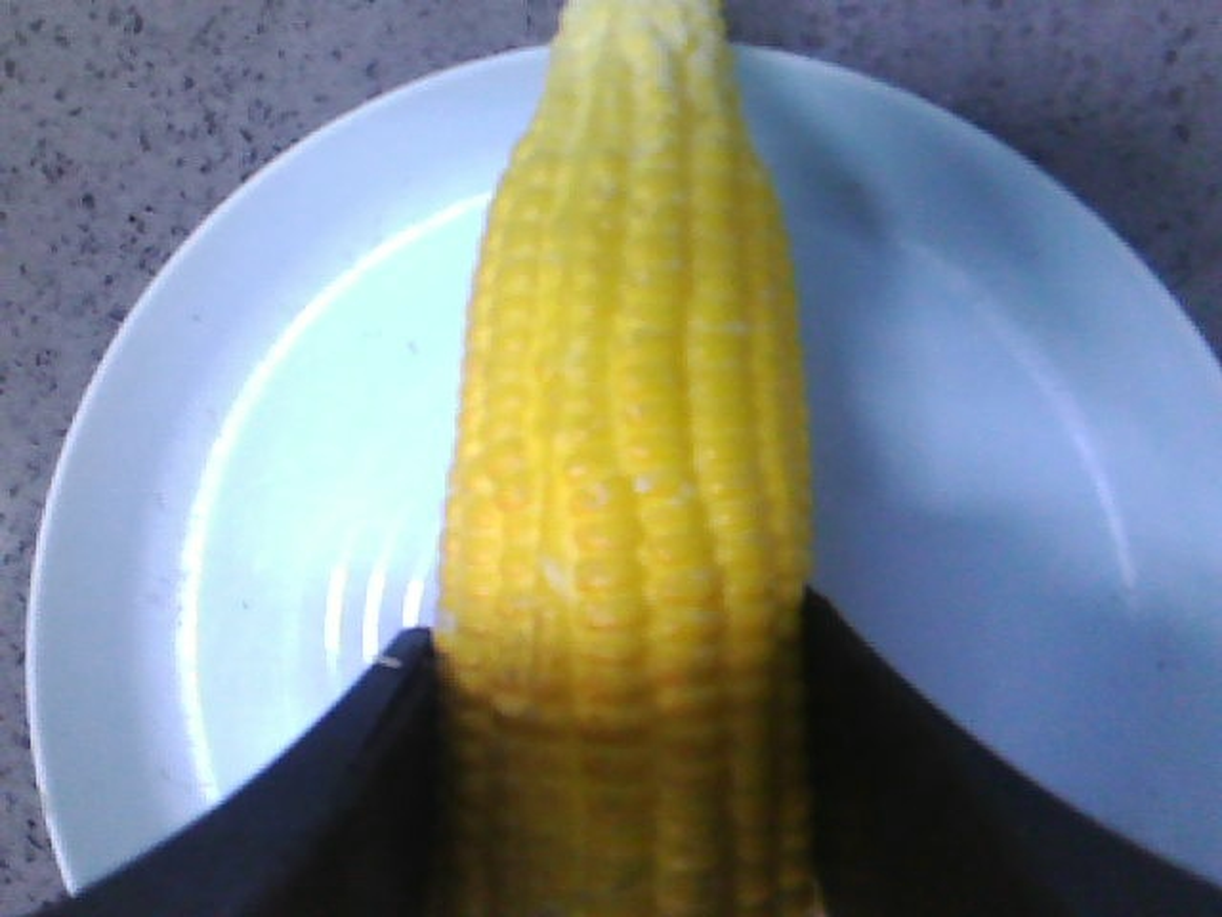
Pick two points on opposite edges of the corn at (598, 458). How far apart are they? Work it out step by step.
Physical span ≈ 4.1 cm
Edge pixels: (456, 459), (807, 457)
Span in pixels = sqrt((807 - 456)^2 + (459 - 457)^2) = 351 px
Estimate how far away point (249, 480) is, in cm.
16.4
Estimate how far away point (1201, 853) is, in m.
0.127
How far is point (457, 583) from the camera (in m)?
0.105
